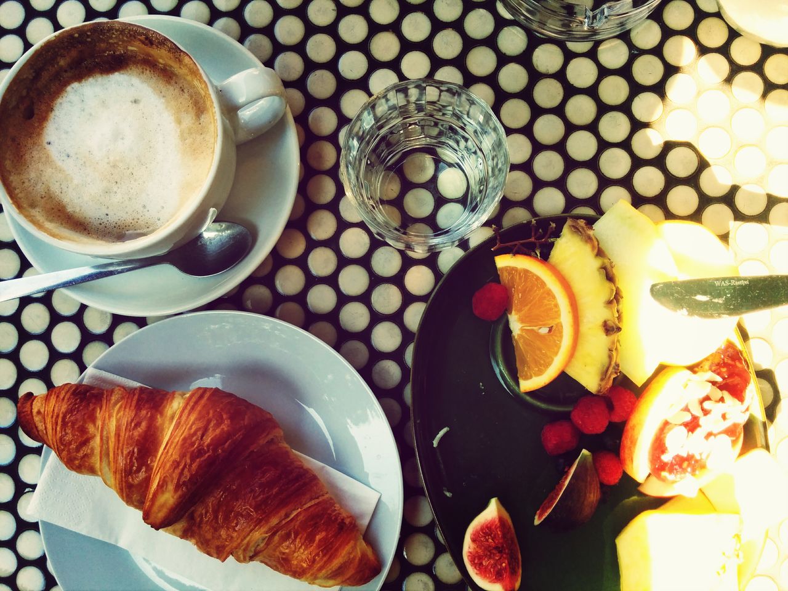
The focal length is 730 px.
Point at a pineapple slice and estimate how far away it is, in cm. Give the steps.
Location: (590, 305)
Edges: (577, 220), (603, 391)
Size in the image = sqrt((603 - 577)^2 + (391 - 220)^2) = 173 px
Real size: about 8.6 cm
Distance = focal length * real size / size in the image = 730 * 8.6 / 173 = 36.3 cm
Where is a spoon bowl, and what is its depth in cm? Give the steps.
Location: (211, 250)
Edges: (152, 263), (251, 236)
Size in the image = sqrt((251 - 152)^2 + (263 - 236)^2) = 103 px
Real size: about 5.0 cm
Distance = focal length * real size / size in the image = 730 * 5.0 / 103 = 35.4 cm
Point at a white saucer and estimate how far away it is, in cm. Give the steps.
Location: (242, 204)
Edges: (128, 315), (258, 60)
Size in the image = sqrt((258 - 128)^2 + (315 - 60)^2) = 286 px
Real size: about 14.3 cm
Distance = focal length * real size / size in the image = 730 * 14.3 / 286 = 36.5 cm
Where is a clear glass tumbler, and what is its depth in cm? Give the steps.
Location: (425, 163)
Edges: (402, 248), (445, 83)
Size in the image = sqrt((445 - 402)^2 + (248 - 83)^2) = 171 px
Real size: about 9.4 cm
Distance = focal length * real size / size in the image = 730 * 9.4 / 171 = 40.1 cm
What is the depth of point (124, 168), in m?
0.344
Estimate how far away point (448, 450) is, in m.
0.381
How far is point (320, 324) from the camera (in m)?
0.404
